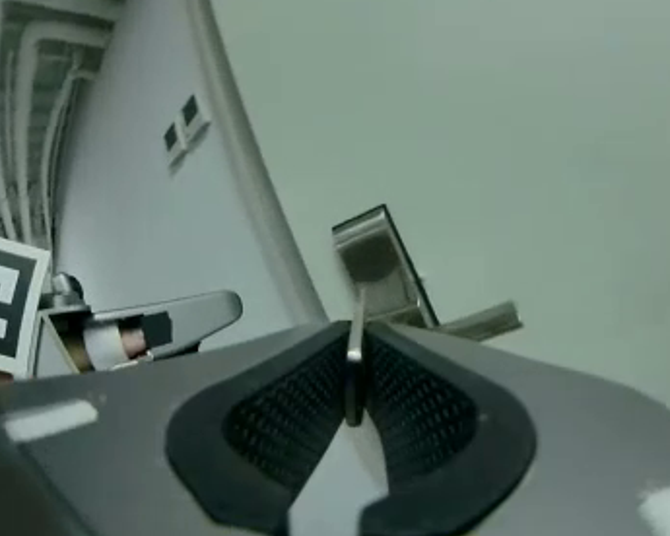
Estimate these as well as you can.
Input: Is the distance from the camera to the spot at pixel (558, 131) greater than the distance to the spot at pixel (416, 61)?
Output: No
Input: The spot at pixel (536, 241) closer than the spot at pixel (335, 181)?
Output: Yes
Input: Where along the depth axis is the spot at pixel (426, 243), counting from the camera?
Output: 27.0 centimetres
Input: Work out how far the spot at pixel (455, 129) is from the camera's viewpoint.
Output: 22.2 centimetres
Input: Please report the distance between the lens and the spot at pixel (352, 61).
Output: 24.6 centimetres
